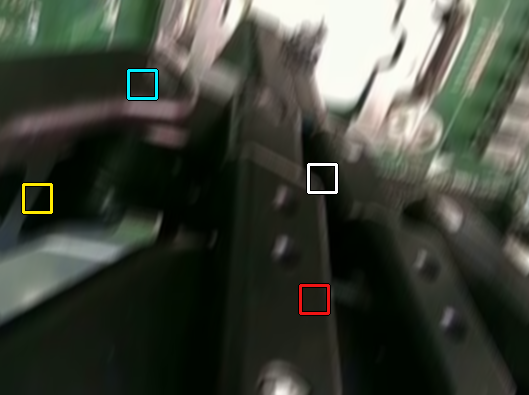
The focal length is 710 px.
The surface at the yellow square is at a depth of 10 centimetres.
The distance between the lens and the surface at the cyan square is 10 centimetres.
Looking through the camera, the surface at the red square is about 8 centimetres away.
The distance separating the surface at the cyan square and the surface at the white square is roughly 3 centimetres.
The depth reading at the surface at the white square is 12 centimetres.
